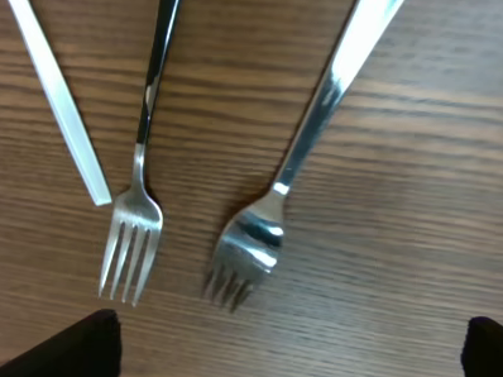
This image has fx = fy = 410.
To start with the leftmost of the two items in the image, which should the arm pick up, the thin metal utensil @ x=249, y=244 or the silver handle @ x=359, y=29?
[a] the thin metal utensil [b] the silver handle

a

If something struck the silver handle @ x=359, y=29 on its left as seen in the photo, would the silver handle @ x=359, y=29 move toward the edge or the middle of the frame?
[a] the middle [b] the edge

b

